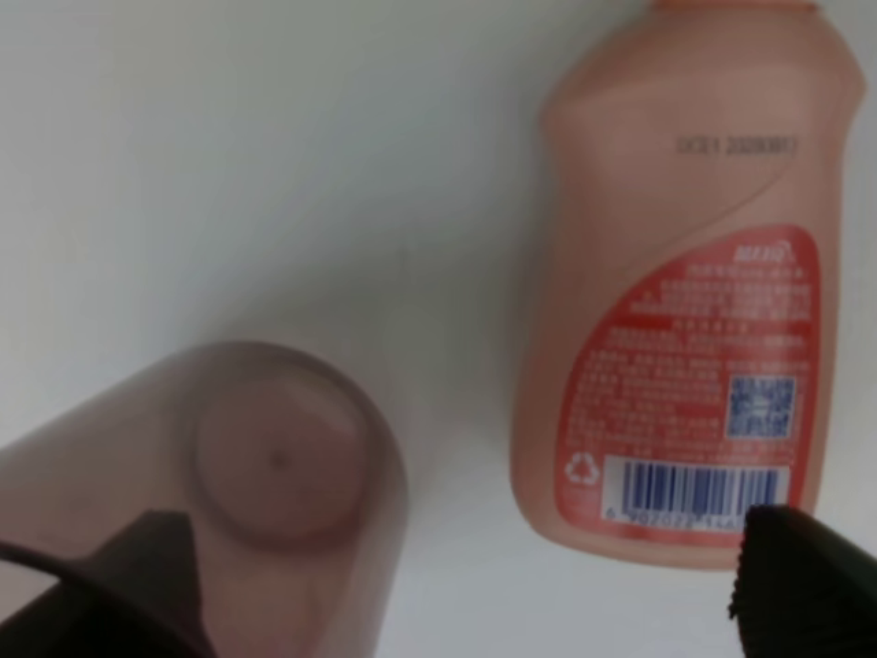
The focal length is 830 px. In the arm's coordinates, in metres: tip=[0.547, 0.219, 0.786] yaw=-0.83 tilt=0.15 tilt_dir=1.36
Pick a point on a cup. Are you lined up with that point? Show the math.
Cup: pixel (259, 465)
Going straight down, the gripper lands at: (481, 409)
Offset right in the picture ≈ -0.049 m
Offset up in the picture ≈ -0.015 m
Picture right, in the arm's axes = (cos(yaw), sin(yaw)) = (cos(-0.83), sin(-0.83)) = (0.675, -0.738)
Picture up, in the arm's axes = (-sin(yaw), cos(yaw)) = (0.738, 0.675)
Move = offset right × picture right + offset up × picture up = -0.049 × (0.675, -0.738) + (-0.015) × (0.738, 0.675) = (-0.044, 0.026) m
Target = tip + move = (0.547, 0.219) + (-0.044, 0.026) = (0.503, 0.245) m
Length of the move = √((-0.044)² + 0.026²) = 0.051 m
Lined up (within 0.02 m)? 0.051 ≥ 0.02, so no
